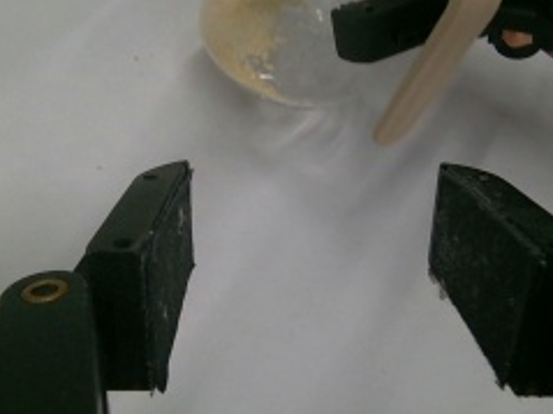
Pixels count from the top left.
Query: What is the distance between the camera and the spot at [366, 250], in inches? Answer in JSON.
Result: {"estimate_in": 8.7}
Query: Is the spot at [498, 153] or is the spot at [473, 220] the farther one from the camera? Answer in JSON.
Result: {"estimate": "spot at [498, 153]"}
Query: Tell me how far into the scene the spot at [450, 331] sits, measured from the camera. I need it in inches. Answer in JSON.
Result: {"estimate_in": 8.5}
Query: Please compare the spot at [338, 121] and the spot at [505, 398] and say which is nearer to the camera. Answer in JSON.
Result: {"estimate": "spot at [505, 398]"}
